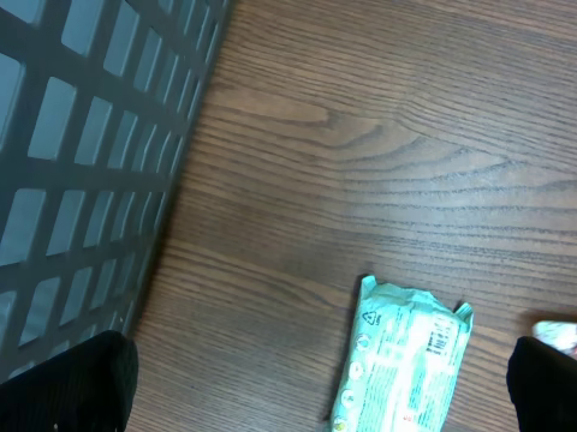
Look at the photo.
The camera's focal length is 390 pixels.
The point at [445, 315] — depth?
The camera's distance to the point at [445, 315] comes out to 25 cm.
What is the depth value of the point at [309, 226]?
Along the camera's viewing axis, the point at [309, 226] is 28 cm out.
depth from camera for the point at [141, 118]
As far as I can tell, the point at [141, 118] is 20 cm from the camera.
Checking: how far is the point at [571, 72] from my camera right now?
Looking through the camera, the point at [571, 72] is about 26 cm away.
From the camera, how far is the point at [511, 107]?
Relative to the camera, the point at [511, 107] sits at a depth of 26 cm.
